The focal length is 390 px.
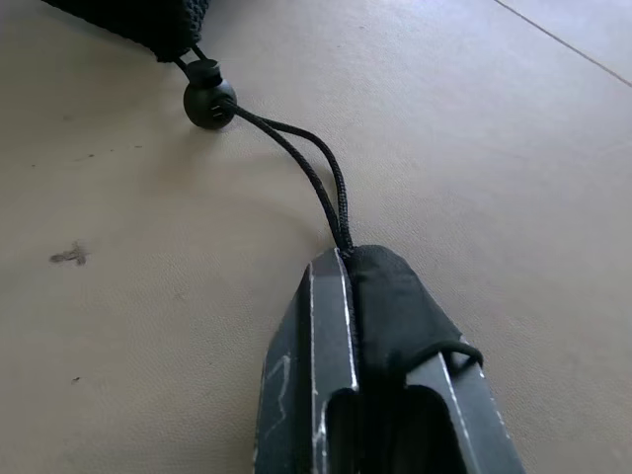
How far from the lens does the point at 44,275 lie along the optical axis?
0.332ft

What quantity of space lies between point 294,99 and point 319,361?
10.6 centimetres

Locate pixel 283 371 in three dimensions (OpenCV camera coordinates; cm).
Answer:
(-0.4, 2.1, 6.1)

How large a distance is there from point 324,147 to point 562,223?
0.08 m

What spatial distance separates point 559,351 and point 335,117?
3.85 inches

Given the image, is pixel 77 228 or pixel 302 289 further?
pixel 77 228

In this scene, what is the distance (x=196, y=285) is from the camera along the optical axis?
0.10 meters

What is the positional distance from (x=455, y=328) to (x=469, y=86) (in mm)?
123

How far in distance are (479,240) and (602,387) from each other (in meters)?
0.05

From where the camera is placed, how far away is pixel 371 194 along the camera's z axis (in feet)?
0.39

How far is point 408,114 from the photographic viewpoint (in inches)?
5.62

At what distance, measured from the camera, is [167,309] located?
0.322ft

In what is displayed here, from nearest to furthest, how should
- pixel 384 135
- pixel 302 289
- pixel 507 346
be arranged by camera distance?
pixel 302 289 < pixel 507 346 < pixel 384 135

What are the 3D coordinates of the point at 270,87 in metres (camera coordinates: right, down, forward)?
(-0.015, -0.055, 0.142)

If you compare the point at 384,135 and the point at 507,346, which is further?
the point at 384,135

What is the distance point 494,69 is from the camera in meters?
0.16

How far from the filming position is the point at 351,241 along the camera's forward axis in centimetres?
10.7

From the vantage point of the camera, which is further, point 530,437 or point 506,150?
point 506,150

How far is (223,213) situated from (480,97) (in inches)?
4.35

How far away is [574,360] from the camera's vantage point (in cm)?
9.7

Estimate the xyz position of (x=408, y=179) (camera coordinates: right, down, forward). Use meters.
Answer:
(0.031, -0.019, 0.125)

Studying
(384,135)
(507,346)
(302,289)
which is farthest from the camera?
(384,135)

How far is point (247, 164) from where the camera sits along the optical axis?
4.85 inches
